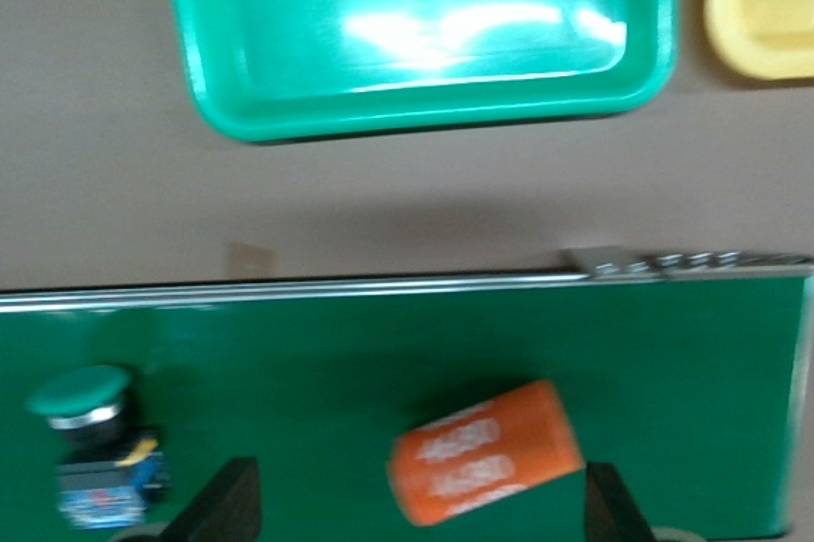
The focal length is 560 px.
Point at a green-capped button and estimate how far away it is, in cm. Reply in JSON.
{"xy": [88, 444], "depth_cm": 25.8}
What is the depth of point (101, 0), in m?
0.300
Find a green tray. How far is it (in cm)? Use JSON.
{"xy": [416, 29], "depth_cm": 30.3}
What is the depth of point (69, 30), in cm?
30.4
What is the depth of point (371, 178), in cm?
32.4
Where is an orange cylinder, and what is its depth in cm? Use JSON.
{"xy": [486, 450], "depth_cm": 23.8}
